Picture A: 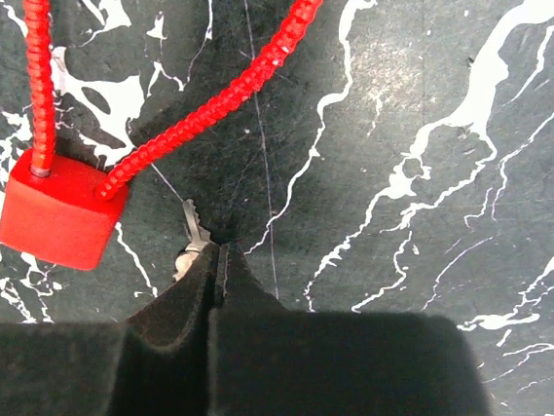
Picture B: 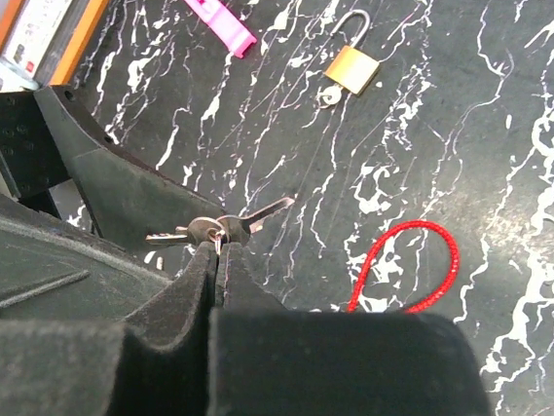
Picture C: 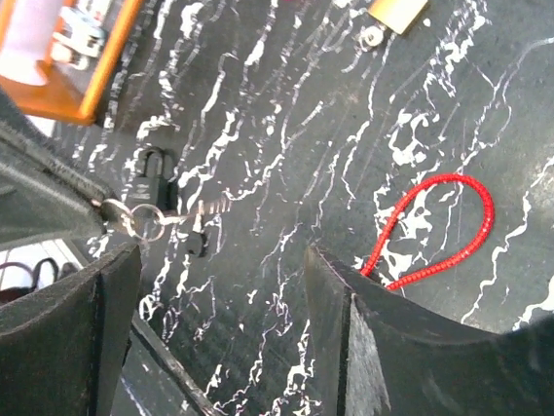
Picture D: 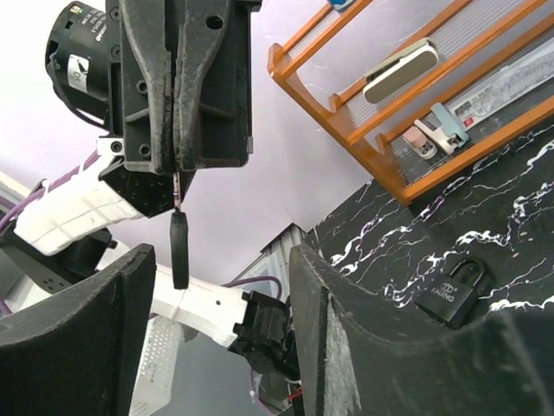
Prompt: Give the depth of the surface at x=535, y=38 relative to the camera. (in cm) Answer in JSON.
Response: {"estimate_cm": 65.4}

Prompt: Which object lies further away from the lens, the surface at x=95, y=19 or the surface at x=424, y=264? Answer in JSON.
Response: {"estimate": "surface at x=424, y=264"}

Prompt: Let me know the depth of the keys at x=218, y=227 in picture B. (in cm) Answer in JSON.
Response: {"estimate_cm": 14.6}

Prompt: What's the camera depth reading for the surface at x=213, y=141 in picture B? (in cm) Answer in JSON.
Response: {"estimate_cm": 43.1}

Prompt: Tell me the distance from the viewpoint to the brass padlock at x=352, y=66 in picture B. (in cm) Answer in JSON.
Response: {"estimate_cm": 36.4}

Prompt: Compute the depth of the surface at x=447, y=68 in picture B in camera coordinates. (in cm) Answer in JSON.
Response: {"estimate_cm": 34.4}

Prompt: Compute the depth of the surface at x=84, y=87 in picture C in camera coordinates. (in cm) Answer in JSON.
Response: {"estimate_cm": 60.0}

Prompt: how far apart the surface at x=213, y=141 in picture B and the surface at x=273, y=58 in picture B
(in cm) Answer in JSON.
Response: {"estimate_cm": 10.1}

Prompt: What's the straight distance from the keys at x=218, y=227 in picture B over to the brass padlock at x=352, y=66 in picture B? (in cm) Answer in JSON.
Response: {"estimate_cm": 26.6}

